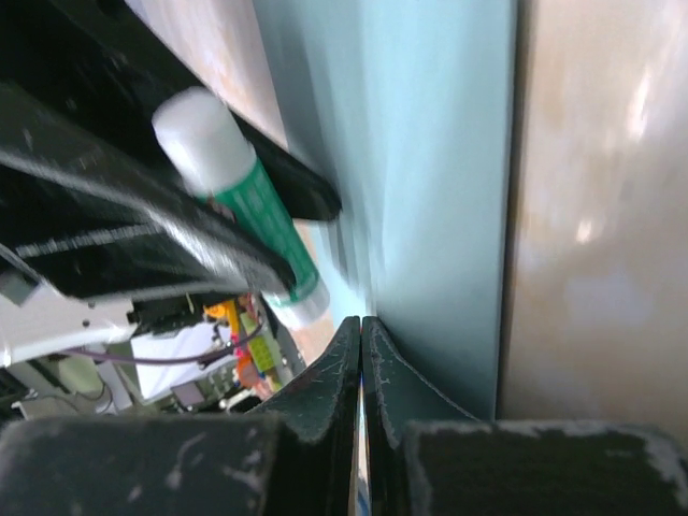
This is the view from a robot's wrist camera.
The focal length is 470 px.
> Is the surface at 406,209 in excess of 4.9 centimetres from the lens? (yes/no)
yes
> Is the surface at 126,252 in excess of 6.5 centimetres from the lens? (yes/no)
yes
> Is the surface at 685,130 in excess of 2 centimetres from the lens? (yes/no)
yes
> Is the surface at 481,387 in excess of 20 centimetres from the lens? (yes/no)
no
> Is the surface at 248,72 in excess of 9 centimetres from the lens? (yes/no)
yes
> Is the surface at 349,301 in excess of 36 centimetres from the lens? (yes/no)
no
